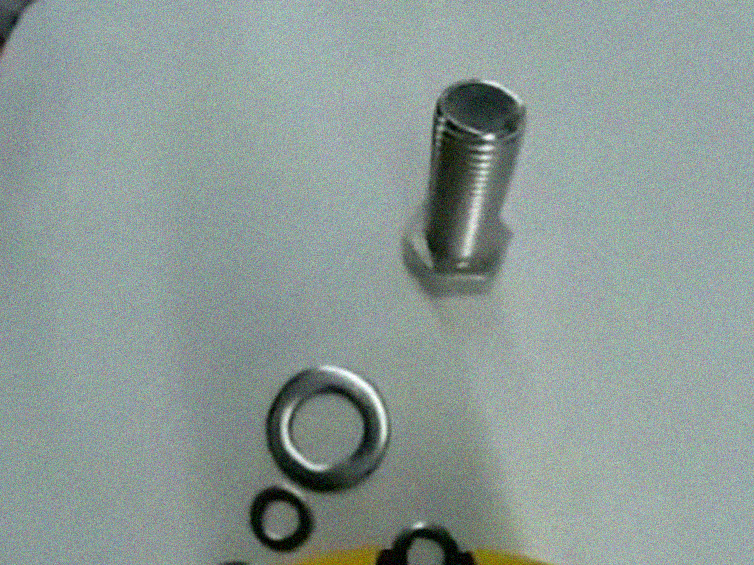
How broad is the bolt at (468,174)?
Approximately 1.7 centimetres

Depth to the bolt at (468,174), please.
Approximately 9.2 centimetres

